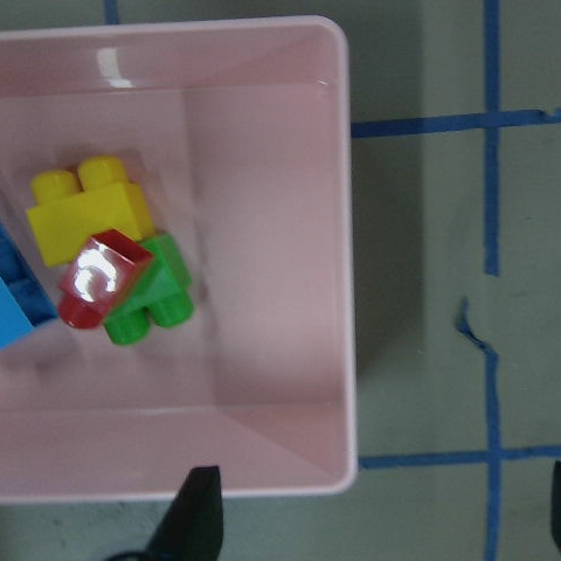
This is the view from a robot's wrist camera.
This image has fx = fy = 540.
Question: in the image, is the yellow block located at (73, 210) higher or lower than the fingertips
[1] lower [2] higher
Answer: 2

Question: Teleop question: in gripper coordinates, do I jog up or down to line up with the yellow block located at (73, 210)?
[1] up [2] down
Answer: 1

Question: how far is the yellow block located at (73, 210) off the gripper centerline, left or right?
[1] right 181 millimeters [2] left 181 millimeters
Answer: 2

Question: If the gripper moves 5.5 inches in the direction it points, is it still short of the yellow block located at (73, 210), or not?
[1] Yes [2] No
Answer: 1

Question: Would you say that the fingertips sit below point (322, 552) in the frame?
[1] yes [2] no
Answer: 2

